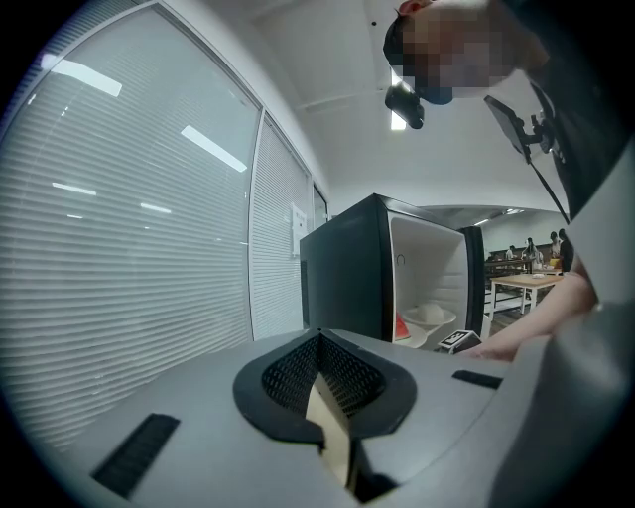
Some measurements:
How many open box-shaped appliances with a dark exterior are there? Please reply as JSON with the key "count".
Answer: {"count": 1}
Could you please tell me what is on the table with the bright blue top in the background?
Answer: The table top is light wood, not blue.
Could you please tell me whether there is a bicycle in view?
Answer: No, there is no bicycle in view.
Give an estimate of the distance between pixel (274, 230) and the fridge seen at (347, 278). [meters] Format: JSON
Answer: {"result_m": 0.916}
